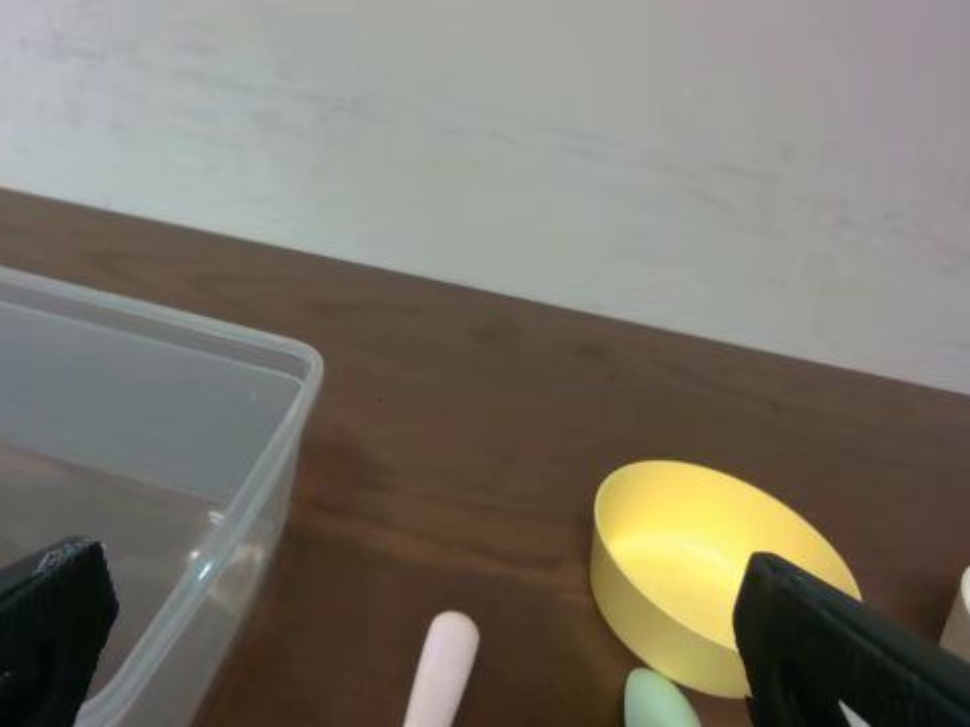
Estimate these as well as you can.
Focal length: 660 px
| the yellow bowl at pixel (688, 517) lateral displacement from the fingertips | 15 centimetres right |
| the yellow bowl at pixel (688, 517) ahead of fingertips along the approach axis | 22 centimetres |
| the container at pixel (19, 410) left or right of hand | left |
